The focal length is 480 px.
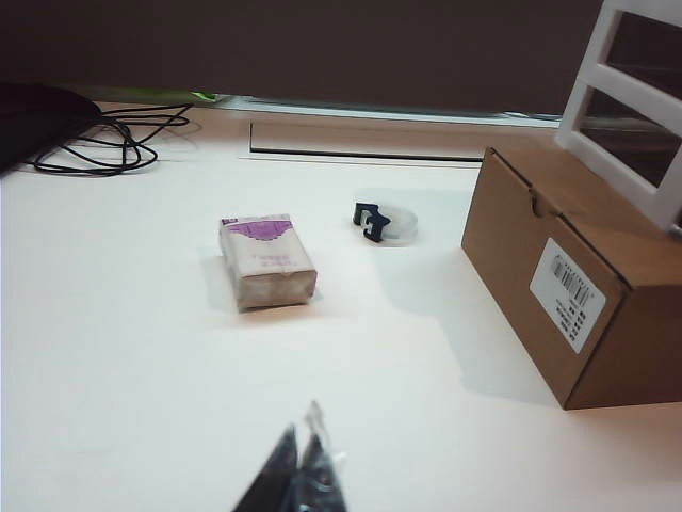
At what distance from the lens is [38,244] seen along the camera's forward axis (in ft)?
1.169

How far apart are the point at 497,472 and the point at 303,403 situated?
0.346ft

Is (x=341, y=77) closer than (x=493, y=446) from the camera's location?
No

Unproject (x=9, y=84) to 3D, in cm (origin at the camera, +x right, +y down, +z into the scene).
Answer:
(-40.5, -20.5, 57.4)

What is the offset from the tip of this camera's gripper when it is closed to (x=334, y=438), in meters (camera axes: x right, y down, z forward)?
(0.001, 0.056, 0.155)

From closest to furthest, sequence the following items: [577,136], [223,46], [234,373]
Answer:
[234,373] < [577,136] < [223,46]

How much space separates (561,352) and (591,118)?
18.5cm

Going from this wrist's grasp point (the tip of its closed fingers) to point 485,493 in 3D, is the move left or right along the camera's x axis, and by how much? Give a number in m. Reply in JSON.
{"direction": "right", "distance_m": 0.074}

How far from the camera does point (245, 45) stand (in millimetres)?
593

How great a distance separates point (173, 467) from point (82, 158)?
0.361 m

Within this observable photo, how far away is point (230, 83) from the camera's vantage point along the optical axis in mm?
618

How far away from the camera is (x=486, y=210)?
14.53 inches

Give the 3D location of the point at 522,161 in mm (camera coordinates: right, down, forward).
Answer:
(123, -68, 345)

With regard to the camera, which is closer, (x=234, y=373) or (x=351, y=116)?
(x=234, y=373)

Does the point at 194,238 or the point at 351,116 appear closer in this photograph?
the point at 194,238

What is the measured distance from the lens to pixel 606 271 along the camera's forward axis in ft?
0.807

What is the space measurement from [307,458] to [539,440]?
0.126m

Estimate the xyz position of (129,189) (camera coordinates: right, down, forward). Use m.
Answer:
(-0.199, -0.061, 0.438)

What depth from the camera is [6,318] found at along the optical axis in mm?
295

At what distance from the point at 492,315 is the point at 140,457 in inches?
9.35

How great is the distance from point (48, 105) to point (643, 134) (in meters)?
0.585

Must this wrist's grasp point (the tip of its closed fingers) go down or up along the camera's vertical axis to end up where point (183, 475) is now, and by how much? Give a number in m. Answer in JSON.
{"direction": "down", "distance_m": 0.063}

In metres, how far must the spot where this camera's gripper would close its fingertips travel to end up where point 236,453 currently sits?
0.161

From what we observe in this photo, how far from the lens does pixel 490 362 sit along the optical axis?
0.306m

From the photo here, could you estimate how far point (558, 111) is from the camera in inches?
27.02

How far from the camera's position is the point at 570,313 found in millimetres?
272

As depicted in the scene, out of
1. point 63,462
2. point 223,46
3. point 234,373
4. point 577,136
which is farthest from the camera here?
point 223,46
